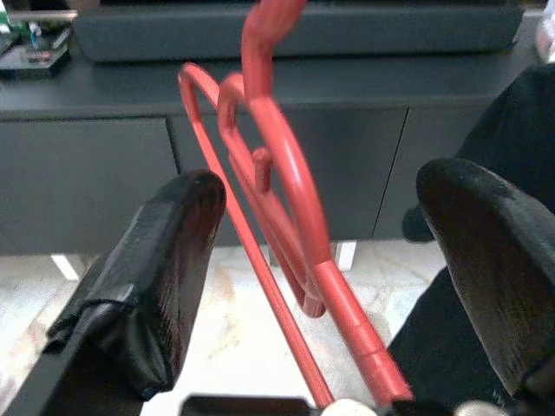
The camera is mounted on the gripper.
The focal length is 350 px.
* **the point at (x=335, y=296) depth:** 8.6 centimetres.
* **nearer the camera, the point at (x=264, y=98) or the point at (x=222, y=374):** The point at (x=264, y=98).
* **deeper object, the point at (x=233, y=150) vs the point at (x=436, y=204):** The point at (x=233, y=150).
* **depth to the point at (x=197, y=192):** 8.2 centimetres.
* **camera depth of the point at (x=498, y=204):** 6.9 centimetres.
* **3D dist the point at (x=335, y=296) to the point at (x=498, y=204):** 4.1 centimetres.
* **the point at (x=264, y=98) distance from the point at (x=197, y=192):** 4.0 centimetres.
* **point-to-point distance the point at (x=222, y=374)–the point at (x=436, y=204):** 81.2 centimetres.
